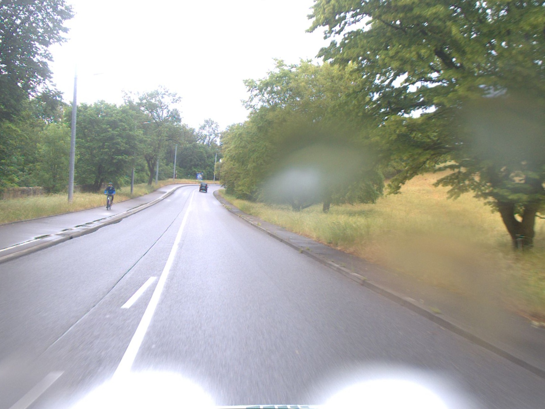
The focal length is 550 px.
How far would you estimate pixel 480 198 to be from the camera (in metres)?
15.2

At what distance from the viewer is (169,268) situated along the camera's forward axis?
12036 mm

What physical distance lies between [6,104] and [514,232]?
73.4 ft

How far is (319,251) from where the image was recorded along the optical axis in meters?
16.1

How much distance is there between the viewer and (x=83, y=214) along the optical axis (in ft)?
104

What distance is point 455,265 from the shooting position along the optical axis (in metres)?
10.1

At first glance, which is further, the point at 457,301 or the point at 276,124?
the point at 276,124

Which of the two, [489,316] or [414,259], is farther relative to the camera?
[414,259]

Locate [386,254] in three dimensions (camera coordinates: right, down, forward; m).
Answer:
(2.75, 1.16, 13.34)

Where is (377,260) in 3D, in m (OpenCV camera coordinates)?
(2.62, 1.35, 13.83)

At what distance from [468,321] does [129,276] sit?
653 centimetres

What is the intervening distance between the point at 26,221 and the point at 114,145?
36.6 metres

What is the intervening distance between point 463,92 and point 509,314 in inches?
267

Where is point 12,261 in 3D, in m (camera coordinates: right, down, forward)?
(-6.05, 1.27, 12.70)

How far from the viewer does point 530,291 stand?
810 cm

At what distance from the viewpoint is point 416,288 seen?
375 inches

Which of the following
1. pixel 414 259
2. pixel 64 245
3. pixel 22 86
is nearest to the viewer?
pixel 414 259

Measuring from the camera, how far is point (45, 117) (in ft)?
95.8

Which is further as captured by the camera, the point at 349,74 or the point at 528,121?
the point at 349,74

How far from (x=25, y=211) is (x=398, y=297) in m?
23.4

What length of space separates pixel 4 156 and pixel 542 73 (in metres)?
22.9

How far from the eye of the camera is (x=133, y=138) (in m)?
60.1

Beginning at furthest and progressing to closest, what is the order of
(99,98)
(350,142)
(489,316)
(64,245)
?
(99,98) → (64,245) → (350,142) → (489,316)
